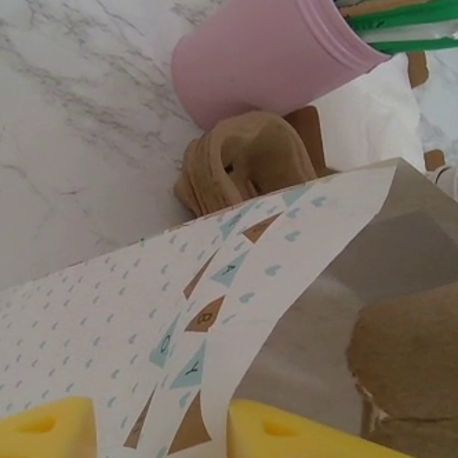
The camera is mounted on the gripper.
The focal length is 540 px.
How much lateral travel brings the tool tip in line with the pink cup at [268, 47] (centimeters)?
right 7.3cm
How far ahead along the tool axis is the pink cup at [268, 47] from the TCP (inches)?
13.4in
